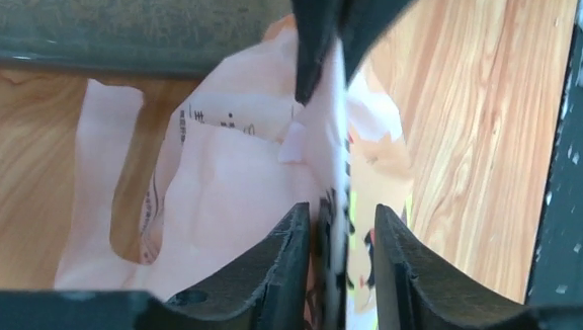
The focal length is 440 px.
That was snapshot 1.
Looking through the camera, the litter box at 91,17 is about 8 inches away.
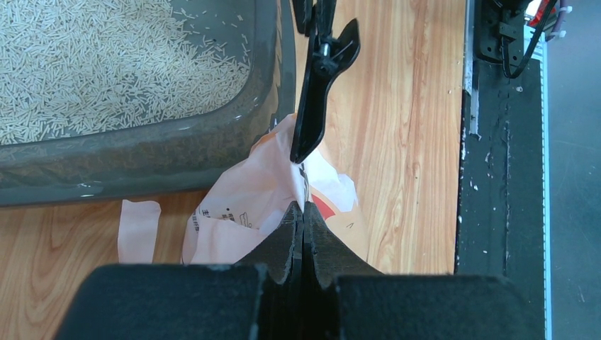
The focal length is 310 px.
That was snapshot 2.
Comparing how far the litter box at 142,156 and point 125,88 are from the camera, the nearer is the litter box at 142,156.
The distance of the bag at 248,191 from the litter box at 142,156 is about 3 inches.
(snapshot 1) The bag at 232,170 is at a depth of 7 inches.
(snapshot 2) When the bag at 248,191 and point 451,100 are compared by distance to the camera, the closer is the bag at 248,191.
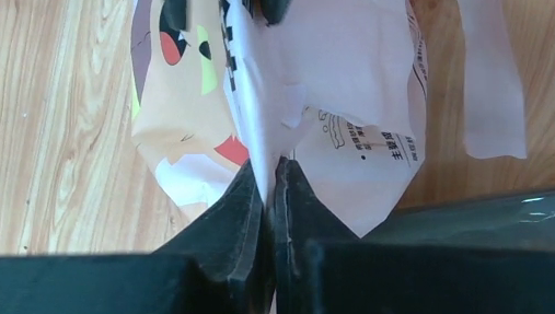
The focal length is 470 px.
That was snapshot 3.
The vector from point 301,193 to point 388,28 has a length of 4 inches.
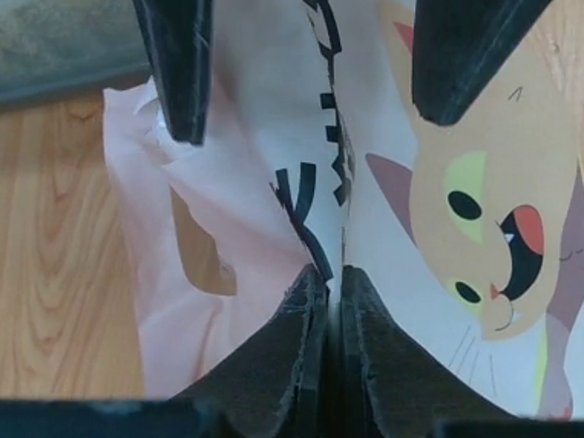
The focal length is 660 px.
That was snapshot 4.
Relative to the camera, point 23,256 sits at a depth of 13 inches.
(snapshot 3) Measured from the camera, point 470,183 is 10 inches away.
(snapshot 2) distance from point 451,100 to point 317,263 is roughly 14 inches
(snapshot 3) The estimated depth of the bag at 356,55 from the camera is 6 inches.
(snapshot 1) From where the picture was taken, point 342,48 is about 5 inches away.
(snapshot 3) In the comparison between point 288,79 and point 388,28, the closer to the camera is point 288,79.
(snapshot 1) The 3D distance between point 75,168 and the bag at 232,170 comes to 5 inches.
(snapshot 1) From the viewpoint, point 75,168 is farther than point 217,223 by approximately 4 inches.
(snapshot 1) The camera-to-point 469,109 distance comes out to 13 inches.
